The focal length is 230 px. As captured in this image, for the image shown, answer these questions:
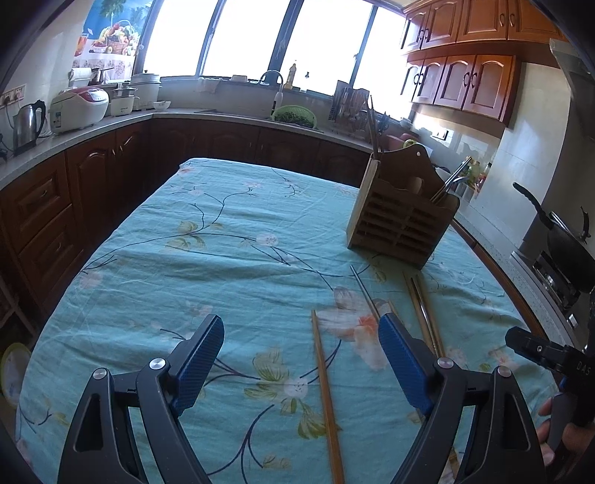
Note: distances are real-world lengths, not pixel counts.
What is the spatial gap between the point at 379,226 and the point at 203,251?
0.863 ft

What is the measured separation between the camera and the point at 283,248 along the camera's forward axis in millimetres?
332

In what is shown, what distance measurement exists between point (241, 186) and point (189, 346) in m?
0.432

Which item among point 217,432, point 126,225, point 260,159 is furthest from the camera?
point 260,159

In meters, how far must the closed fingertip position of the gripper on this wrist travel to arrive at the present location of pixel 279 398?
0.094

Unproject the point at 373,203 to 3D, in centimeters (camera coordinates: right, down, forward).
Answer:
(11.0, -7.8, 33.6)

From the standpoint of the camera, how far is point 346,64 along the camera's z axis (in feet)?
5.013

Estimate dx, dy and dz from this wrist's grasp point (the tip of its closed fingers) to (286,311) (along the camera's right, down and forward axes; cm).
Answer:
(-1.4, 2.5, 11.5)

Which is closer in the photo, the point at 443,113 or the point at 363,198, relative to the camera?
the point at 363,198

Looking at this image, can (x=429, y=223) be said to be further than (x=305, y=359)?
Yes

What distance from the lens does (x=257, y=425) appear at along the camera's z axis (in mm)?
144

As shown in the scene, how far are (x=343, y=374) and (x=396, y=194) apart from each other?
0.841ft

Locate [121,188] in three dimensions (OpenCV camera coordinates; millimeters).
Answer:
(-976, -363, 966)

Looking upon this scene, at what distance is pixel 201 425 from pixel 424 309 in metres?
0.307

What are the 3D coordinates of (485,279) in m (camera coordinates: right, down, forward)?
(0.426, 0.057, 0.409)

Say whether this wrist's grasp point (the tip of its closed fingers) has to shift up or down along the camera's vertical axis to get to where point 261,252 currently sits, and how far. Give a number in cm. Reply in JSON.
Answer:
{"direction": "up", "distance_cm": 3.8}

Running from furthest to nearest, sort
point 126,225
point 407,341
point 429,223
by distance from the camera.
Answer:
point 429,223 > point 126,225 > point 407,341

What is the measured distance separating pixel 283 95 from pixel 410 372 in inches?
74.95

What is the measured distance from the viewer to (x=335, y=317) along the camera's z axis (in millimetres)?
254

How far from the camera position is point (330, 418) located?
0.522 ft

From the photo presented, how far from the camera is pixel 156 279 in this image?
224mm

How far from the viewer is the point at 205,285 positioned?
24.1cm

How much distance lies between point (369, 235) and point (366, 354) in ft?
0.666

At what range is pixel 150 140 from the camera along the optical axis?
3.520 feet

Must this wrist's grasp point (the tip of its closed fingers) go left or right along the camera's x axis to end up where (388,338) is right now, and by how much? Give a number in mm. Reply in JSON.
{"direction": "right", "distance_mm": 42}

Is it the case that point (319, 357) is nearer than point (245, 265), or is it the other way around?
point (319, 357)

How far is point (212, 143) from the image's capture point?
3.786 feet
